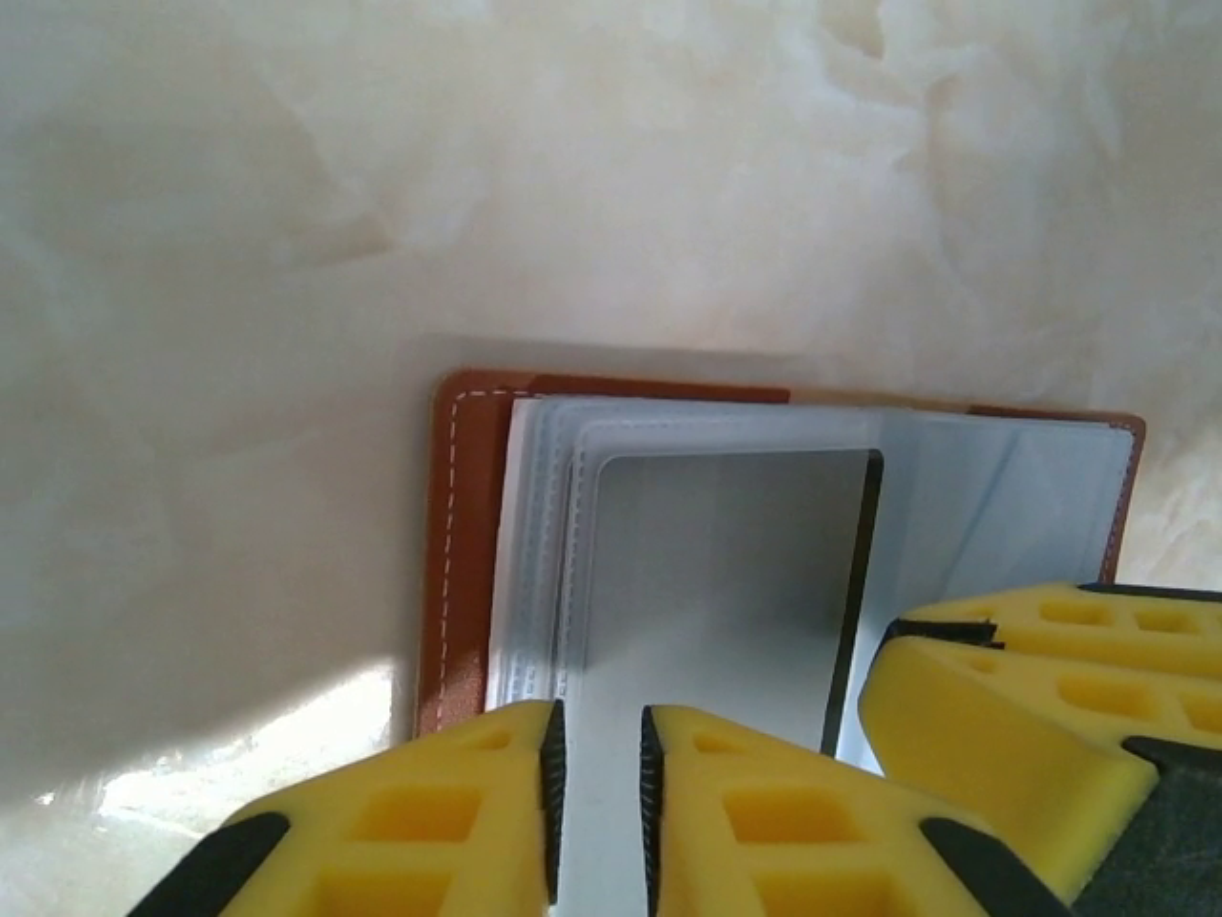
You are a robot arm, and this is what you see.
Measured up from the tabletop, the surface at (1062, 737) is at 5.5 centimeters.
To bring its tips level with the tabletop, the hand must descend 2.5 centimeters.
